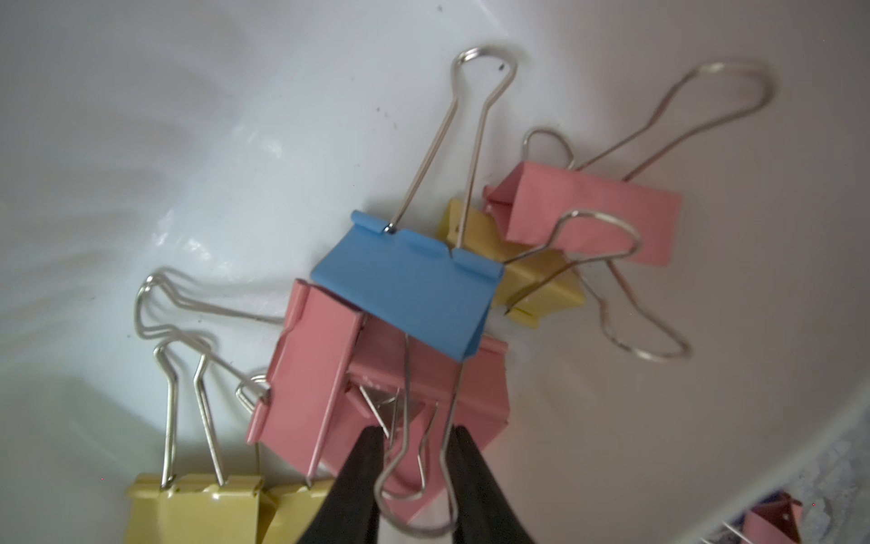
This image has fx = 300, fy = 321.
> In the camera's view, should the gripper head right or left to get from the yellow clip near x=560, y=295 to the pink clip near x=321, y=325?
Left
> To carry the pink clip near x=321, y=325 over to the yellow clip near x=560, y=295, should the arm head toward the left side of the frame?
No
